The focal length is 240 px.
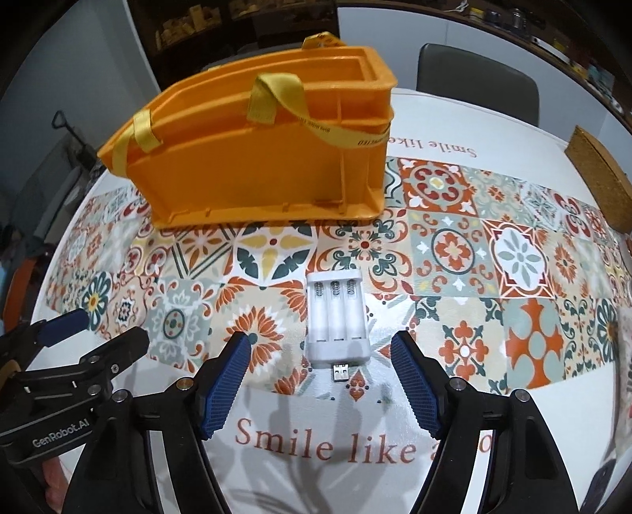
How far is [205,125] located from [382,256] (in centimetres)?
19.4

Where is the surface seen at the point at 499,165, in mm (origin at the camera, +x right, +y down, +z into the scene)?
(287, -170, 284)

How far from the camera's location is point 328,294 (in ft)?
0.67

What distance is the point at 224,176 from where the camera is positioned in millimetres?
208

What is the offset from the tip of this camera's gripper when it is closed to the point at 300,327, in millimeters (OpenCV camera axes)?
(-18, 10, 74)

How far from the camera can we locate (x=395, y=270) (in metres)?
0.22

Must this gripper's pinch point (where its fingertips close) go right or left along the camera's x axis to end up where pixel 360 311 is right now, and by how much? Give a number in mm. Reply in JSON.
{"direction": "right", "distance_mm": 32}

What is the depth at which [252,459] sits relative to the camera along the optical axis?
15.1 centimetres

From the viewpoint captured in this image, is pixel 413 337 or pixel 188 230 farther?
pixel 188 230

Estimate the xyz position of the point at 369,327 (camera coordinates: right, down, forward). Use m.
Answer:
(0.042, 0.046, 0.197)

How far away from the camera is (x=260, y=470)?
14.6 centimetres

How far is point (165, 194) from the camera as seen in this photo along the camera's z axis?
0.23m

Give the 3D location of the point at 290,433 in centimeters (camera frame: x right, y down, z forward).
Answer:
(-2.3, 12.7, 16.1)

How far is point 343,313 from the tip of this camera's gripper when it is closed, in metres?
0.07

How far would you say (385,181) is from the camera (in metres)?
0.28

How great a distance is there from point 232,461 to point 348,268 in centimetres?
20.6

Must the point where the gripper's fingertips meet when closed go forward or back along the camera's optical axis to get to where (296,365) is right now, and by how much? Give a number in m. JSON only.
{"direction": "forward", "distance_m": 0.059}

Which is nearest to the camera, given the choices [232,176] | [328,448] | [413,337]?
[328,448]

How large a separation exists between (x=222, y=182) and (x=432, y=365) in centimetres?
23.0

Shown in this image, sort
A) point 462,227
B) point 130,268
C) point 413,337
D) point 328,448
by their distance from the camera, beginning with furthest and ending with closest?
point 130,268 > point 462,227 > point 413,337 > point 328,448

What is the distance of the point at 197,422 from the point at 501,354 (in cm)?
23.2

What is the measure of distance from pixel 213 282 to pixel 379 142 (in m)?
0.20

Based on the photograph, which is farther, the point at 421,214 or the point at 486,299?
the point at 421,214

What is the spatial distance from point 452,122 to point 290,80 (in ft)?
1.29

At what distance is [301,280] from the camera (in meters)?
0.22

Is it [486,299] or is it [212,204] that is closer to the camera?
[486,299]

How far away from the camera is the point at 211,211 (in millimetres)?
259
